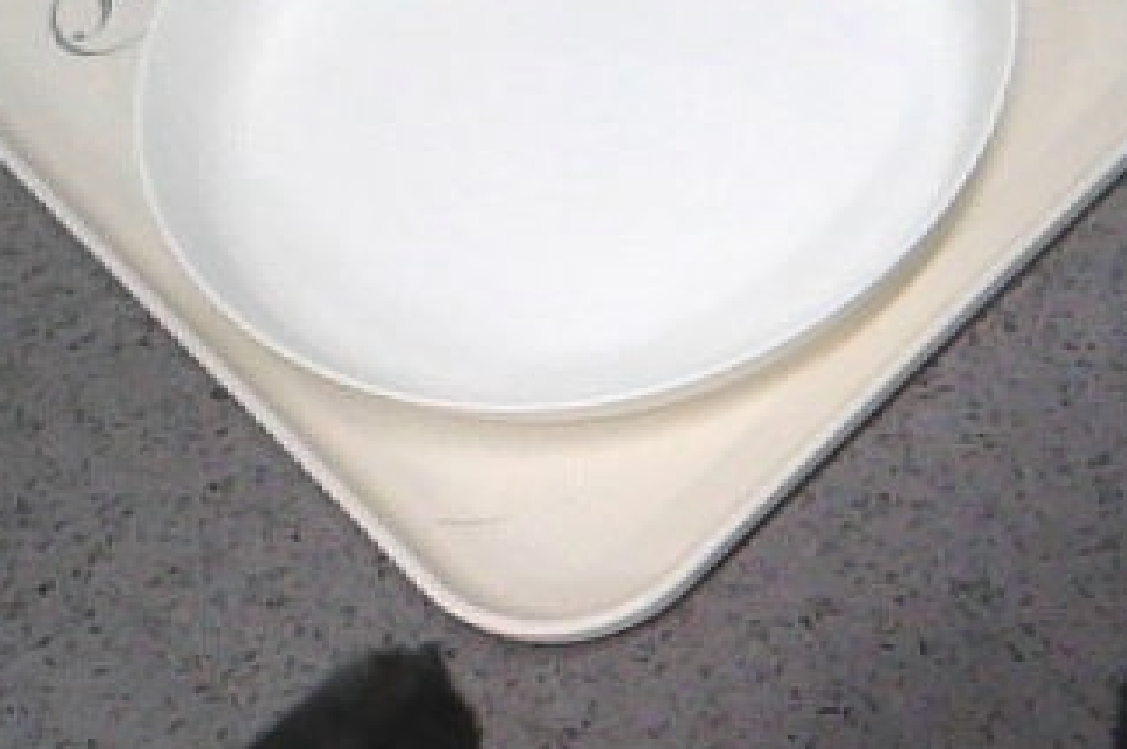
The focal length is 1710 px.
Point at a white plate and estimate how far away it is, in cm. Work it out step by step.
Location: (589, 54)
Endpoints: (141, 66), (1009, 66)
Size in pixels = 1009 − 141 = 868 px
Actual size ≈ 18.2 cm
Depth = focal length × actual size / size in pixels = 1710 × 18.2 / 868 = 35.9 cm
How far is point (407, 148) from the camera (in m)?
0.366
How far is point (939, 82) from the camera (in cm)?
35.6
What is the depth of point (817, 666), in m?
0.302
